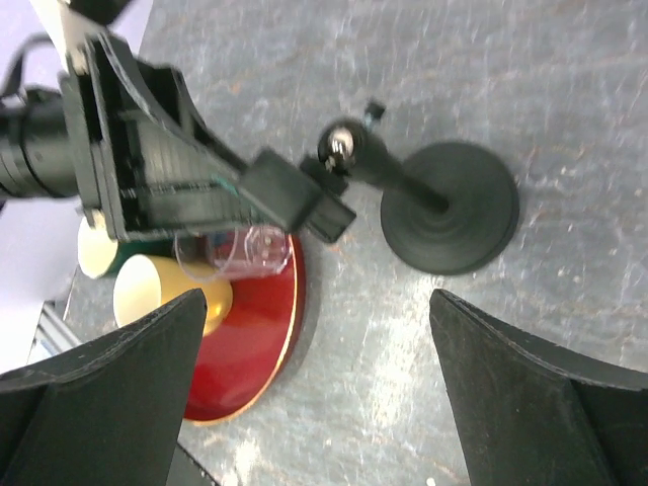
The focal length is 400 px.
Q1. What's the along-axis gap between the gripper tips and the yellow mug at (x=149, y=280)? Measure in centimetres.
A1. 13.8 centimeters.

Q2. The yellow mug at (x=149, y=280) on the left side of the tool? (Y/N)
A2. Y.

